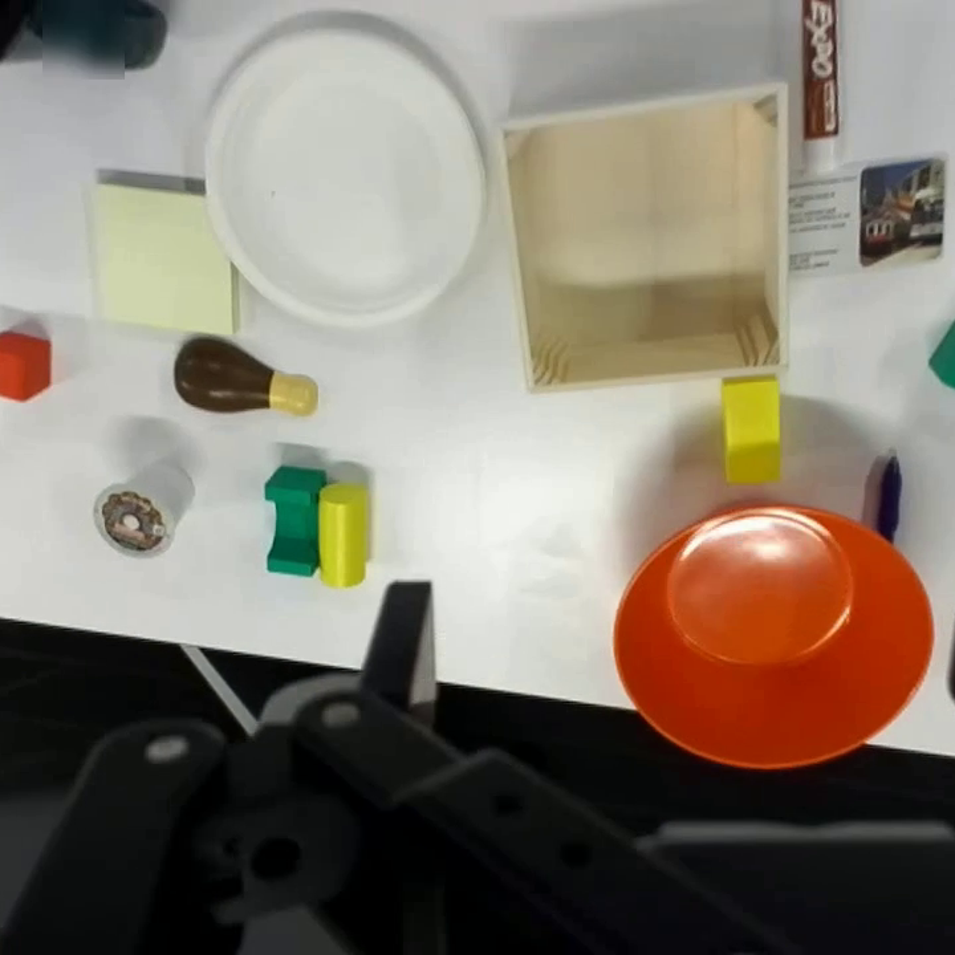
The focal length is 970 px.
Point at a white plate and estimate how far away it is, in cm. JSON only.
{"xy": [346, 167], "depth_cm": 52.9}
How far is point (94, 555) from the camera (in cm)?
67.6
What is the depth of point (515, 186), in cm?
50.1
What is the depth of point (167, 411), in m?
0.615
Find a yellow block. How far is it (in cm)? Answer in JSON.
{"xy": [341, 495], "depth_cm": 59.8}
